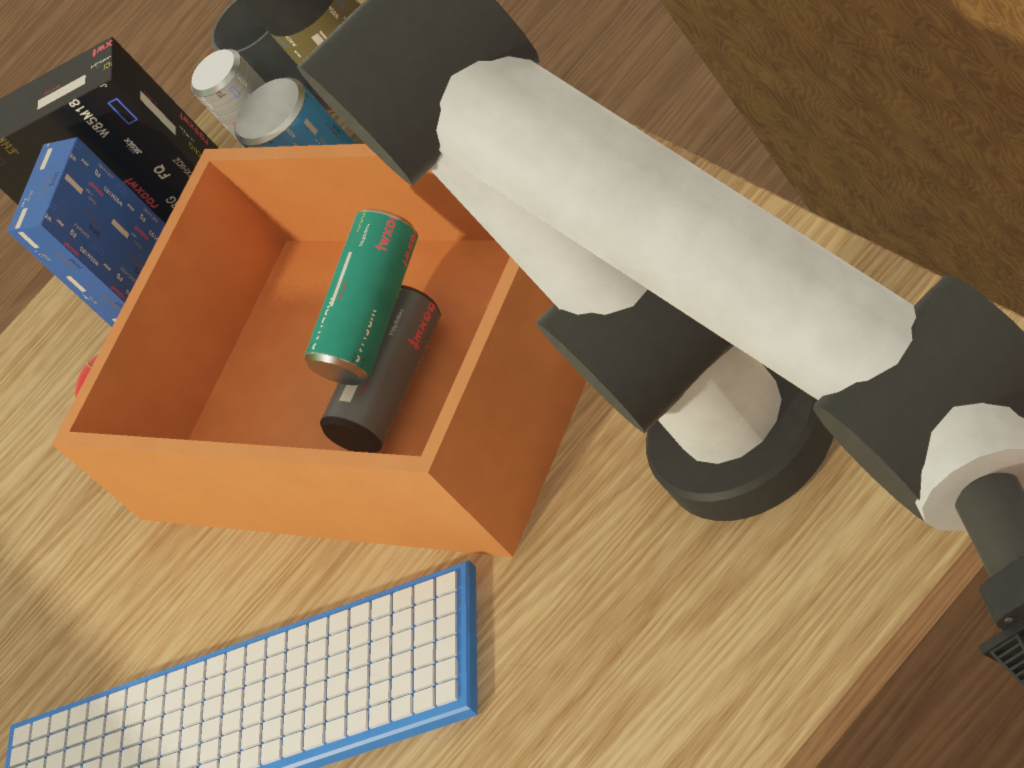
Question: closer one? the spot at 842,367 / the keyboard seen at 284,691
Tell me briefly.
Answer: It looks like the spot at 842,367 is nearer.

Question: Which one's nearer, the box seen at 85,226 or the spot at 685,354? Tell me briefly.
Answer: The closer one is the spot at 685,354.

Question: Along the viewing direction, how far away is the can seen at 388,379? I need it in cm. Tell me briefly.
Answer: Its depth is about 195 centimetres.

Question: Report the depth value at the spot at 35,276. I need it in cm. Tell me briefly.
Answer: 392 centimetres or so.

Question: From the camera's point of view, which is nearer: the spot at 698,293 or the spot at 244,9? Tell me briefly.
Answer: The spot at 698,293, I think.

